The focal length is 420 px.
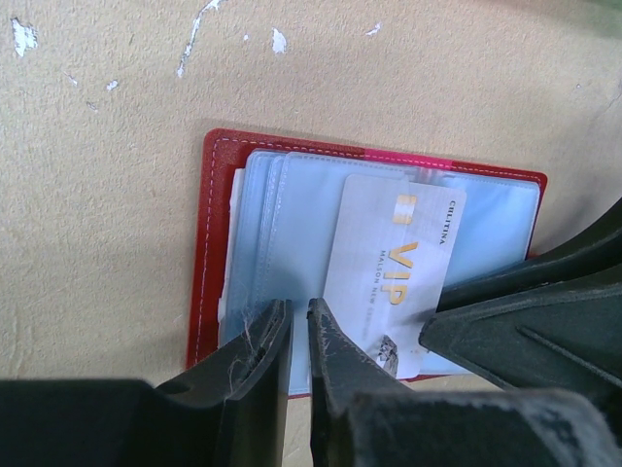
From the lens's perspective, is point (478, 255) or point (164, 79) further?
point (478, 255)

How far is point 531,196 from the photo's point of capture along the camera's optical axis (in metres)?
0.186

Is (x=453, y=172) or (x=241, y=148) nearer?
(x=241, y=148)

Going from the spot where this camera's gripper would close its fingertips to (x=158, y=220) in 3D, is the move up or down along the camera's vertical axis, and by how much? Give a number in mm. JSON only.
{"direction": "up", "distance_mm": 31}

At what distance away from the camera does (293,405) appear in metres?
0.178

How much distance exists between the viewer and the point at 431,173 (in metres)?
0.166

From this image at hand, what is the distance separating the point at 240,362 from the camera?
0.283ft

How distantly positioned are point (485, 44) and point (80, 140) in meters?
0.156

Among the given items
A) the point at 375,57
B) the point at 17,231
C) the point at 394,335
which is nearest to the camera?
the point at 17,231

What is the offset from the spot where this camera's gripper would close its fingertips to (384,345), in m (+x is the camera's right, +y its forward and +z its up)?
(0.035, 0.025, -0.020)

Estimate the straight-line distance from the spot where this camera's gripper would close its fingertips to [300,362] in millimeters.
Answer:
27

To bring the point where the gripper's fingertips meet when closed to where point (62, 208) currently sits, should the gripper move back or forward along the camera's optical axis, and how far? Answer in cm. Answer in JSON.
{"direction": "back", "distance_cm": 2.3}

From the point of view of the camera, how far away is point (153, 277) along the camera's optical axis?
5.52 inches

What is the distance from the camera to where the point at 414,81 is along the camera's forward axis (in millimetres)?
162

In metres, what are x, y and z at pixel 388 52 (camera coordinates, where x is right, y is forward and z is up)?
(0.029, 0.154, 0.067)

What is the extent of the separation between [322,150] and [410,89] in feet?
0.145

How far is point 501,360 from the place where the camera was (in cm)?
15.8

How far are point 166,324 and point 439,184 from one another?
114mm

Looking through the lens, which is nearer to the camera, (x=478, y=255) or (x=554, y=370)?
(x=554, y=370)

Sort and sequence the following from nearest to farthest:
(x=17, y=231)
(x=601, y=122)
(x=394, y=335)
1. (x=17, y=231)
2. (x=394, y=335)
3. (x=601, y=122)

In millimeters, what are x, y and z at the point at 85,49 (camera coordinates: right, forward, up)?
(-63, 117, 51)

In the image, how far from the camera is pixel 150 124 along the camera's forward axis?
5.06 inches

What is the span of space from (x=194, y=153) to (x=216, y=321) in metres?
0.060

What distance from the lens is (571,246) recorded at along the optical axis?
175 millimetres

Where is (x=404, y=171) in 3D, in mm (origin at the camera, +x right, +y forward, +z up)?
(36, 159, 24)

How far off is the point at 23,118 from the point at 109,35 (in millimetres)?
33

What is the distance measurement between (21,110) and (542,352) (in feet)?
0.618
